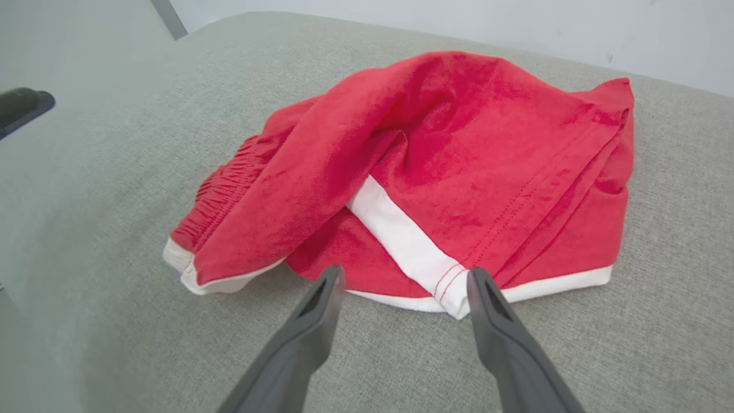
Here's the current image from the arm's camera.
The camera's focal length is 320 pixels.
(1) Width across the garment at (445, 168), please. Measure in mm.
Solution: about 133 mm
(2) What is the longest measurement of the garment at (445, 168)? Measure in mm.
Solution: about 205 mm
